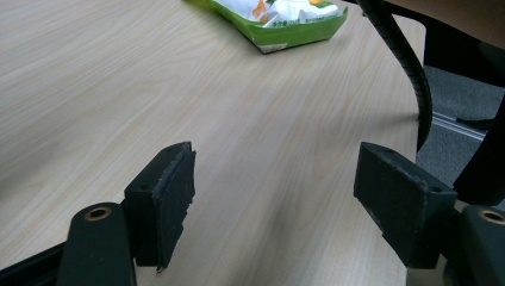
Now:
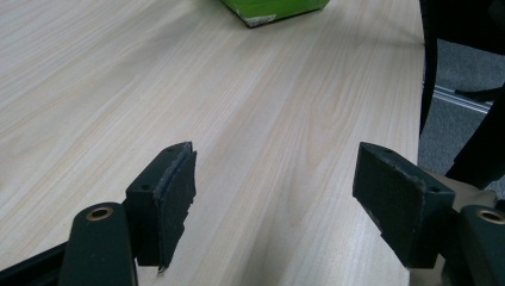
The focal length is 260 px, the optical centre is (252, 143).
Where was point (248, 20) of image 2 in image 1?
[262, 47]
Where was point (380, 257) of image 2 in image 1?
[379, 262]
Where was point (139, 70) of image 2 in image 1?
[164, 88]
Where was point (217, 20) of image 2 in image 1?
[234, 46]
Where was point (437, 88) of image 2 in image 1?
[437, 116]
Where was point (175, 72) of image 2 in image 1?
[196, 90]
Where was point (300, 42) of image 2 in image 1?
[309, 68]
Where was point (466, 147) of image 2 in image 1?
[464, 171]
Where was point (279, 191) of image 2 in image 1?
[288, 199]
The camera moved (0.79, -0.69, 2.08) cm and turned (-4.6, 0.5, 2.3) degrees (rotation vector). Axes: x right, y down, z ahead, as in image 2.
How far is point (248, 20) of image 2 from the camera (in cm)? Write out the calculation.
In image 1: (262, 47)
Lens distortion: small
Without the rotation = (262, 47) rotated by (4.6, -0.5, -2.3) degrees = (256, 22)
Disparity in x = 256 - 248 = 8 px, too small to triangulate
Depth by eye ≈ 25.6 cm
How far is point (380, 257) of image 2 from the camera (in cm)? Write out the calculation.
In image 1: (379, 262)
Lens distortion: small
Without the rotation = (379, 262) rotated by (4.6, -0.5, -2.3) degrees = (376, 232)
Disparity in y = 232 - 257 = -25 px
Pixels from centre = 232 - 143 = 89 px
Depth = (focal length · move down - pixels from centre · move ahead) / disparity = (260 · (-0.69) - 89 · 2.08) / (-25) = (-179.4 - 185.12) / (-25) = -364.52 / (-25) = 14.6 cm
